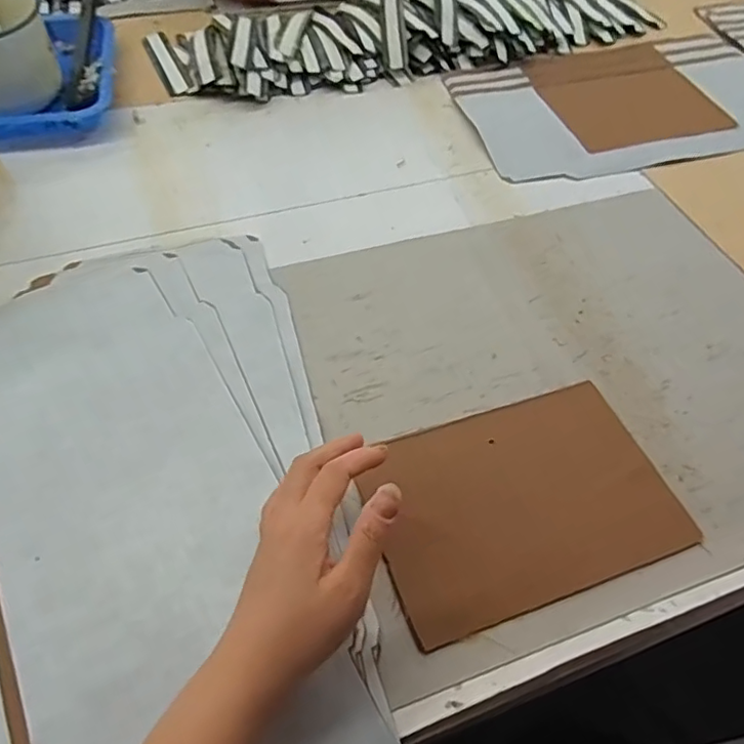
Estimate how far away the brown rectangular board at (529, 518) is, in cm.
41.0
